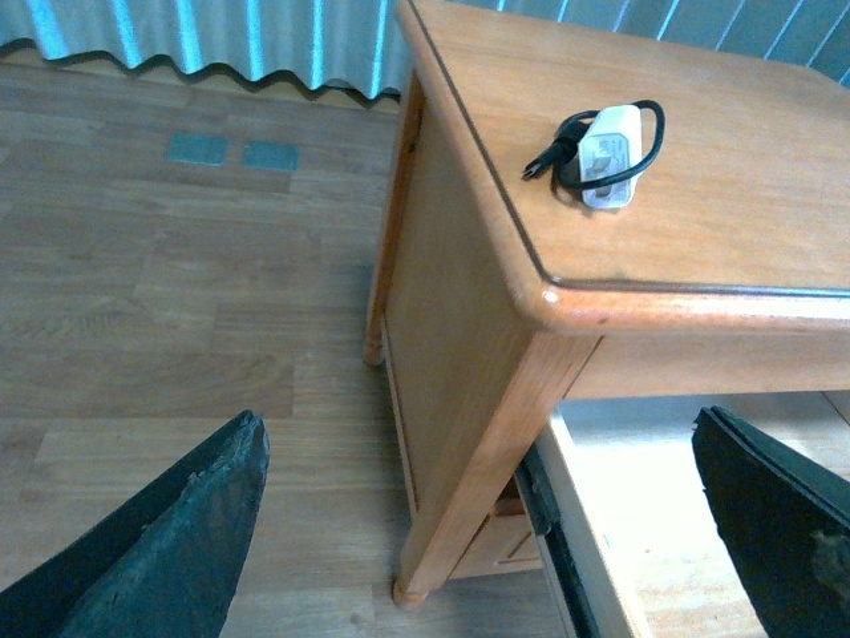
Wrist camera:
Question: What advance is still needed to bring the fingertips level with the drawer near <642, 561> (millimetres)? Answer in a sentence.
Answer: Measured along the approach axis, the fingertips are short of the drawer near <642, 561> by 157 millimetres.

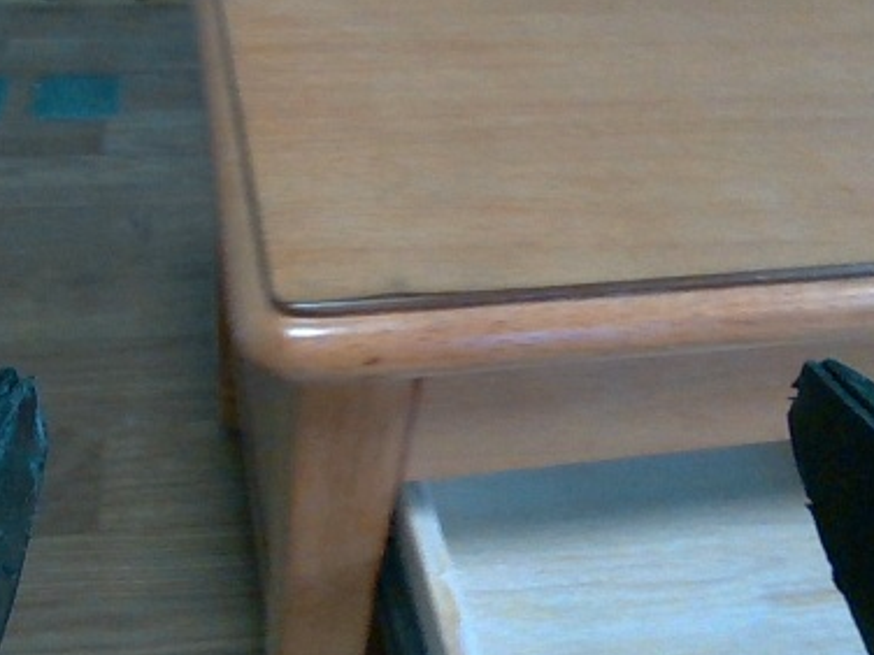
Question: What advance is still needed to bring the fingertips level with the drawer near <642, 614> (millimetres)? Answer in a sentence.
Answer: Measured along the approach axis, the fingertips are short of the drawer near <642, 614> by 197 millimetres.

